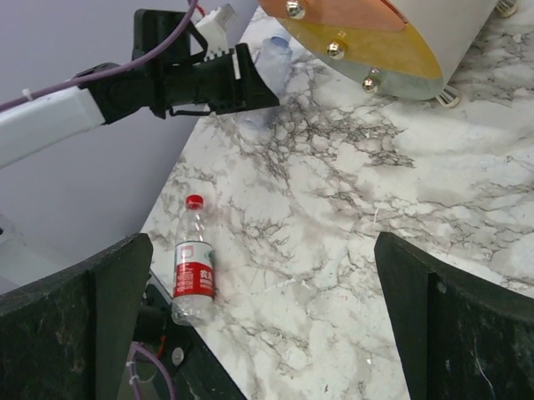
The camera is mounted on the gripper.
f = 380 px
[request] In this wrist-cam shot, is the shiny knob at x=295, y=9 on the left or the right side of the fingers?
(A) left
(B) right
[reply] (B)
[request] If the hand keeps moving straight where it points, how far until the fingertips are level with the shiny knob at x=295, y=9?
(A) 6 centimeters
(B) 10 centimeters
(C) 18 centimeters
(D) 30 centimeters
[reply] (D)
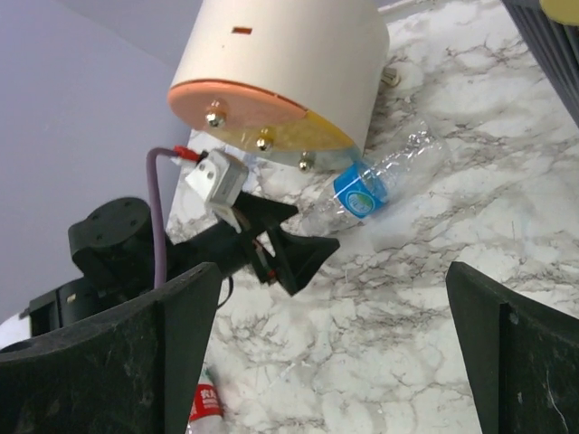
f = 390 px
[request] In this wrist-cam shot, is the bottle at x=376, y=181 on the left or the right side of the fingers?
(A) left
(B) right
[reply] (B)
[request] If the hand keeps moving straight where it points, how far until the fingertips are level with the bottle at x=376, y=181?
(A) 27 centimeters
(B) 44 centimeters
[reply] (A)
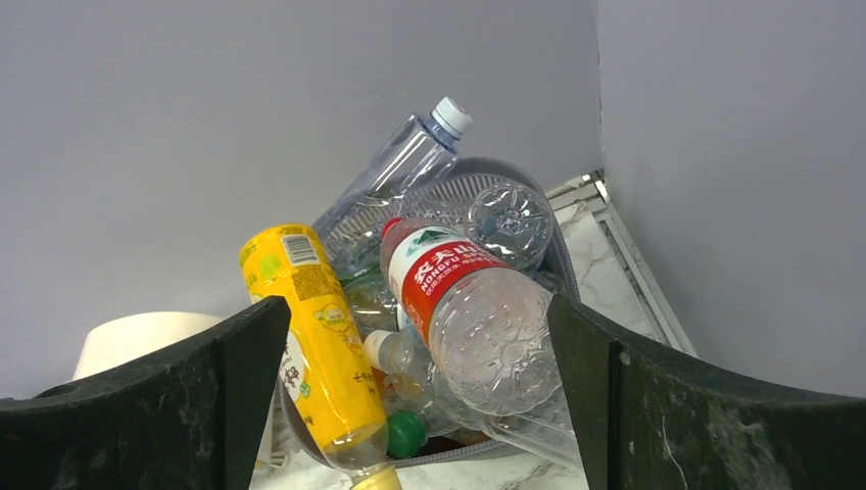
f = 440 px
[request] In this wrist-cam shot, is the white cap at x=449, y=114 on the left or the right side of the fingers?
(A) right
(B) left
[reply] (A)
[request] If the hand keeps moving straight where it points, how far until the fingertips are level with the white cap at x=449, y=114?
(A) 22 centimeters
(B) 12 centimeters
(C) 6 centimeters
[reply] (A)
